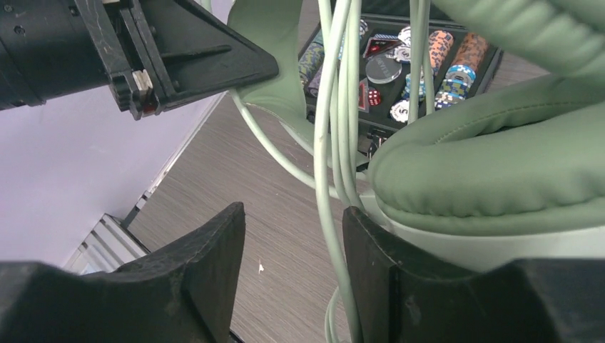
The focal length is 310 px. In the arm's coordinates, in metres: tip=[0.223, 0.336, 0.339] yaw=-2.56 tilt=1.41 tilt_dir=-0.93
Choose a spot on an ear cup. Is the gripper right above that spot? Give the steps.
Ear cup: at (471, 179)
Spot straight below the gripper: (384, 301)
Gap right in the image ≈ 0.072 m
Gap up in the image ≈ -0.016 m (measured parallel to the ground, though from here the point appears above the landing spot)
Image right, in the arm's axes = (cos(yaw), sin(yaw)) = (cos(-2.56), sin(-2.56)) = (-0.836, -0.549)
Image up, in the arm's axes = (-sin(yaw), cos(yaw)) = (0.549, -0.836)
Move = gap right × image right + gap up × image up = 0.072 × (-0.836, -0.549) + (-0.016) × (0.549, -0.836) = (-0.069, -0.026) m
New position = tip + move = (0.223, 0.336) + (-0.069, -0.026) = (0.154, 0.310) m
Length of the move = √((-0.069)² + (-0.026)²) = 0.074 m
Lined up (within 0.02 m)? 0.074 ≥ 0.02, so no
